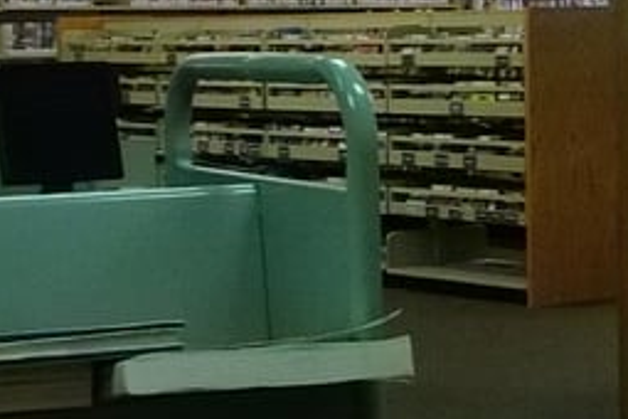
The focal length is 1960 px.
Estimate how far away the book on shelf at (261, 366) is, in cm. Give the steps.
Opposite edges: (111, 379), (415, 358)
Real size ~ 35.0 cm
Apparent size = sqrt((415 - 111)**2 + (379 - 358)**2) = 305 px
Depth = focal length * real size / apparent size = 1960 * 35.0 / 305 = 224.9 cm
